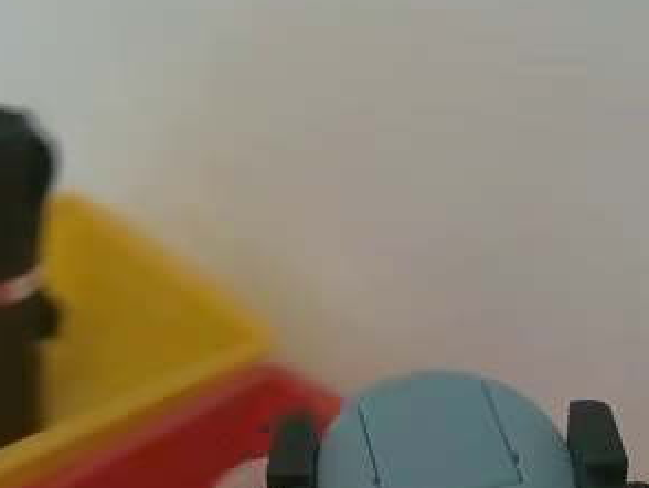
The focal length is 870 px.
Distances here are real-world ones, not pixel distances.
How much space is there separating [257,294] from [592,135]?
0.240m

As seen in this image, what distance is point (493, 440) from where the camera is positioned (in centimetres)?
16.3

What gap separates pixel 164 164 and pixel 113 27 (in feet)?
0.281

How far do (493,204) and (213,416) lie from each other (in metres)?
0.153

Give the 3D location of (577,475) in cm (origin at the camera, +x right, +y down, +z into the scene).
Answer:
(4.7, 4.3, 15.8)

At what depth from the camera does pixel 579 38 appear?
1.069ft

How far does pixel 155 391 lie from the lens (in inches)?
14.83

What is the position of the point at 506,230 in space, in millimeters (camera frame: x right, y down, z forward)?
(81, -6, 378)

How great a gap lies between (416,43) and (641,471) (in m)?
0.212

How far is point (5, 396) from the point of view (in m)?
0.409

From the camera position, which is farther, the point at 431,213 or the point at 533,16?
the point at 431,213

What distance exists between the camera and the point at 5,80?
0.643 metres

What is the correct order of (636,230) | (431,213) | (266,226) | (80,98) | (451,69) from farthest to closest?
1. (80,98)
2. (266,226)
3. (431,213)
4. (451,69)
5. (636,230)

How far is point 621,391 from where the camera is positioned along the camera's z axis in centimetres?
36.3

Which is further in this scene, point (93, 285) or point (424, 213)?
point (93, 285)

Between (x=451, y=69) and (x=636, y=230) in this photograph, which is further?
(x=451, y=69)

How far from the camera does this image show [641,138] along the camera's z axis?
32.2 cm

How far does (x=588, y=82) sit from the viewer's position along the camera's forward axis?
33.0 cm

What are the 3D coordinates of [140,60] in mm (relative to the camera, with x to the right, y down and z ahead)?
(-107, -108, 524)

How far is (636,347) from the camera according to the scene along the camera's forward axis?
1.153 ft

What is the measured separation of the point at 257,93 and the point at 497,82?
149 millimetres

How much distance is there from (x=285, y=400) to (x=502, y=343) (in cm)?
10.3

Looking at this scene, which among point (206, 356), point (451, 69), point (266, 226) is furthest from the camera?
point (266, 226)
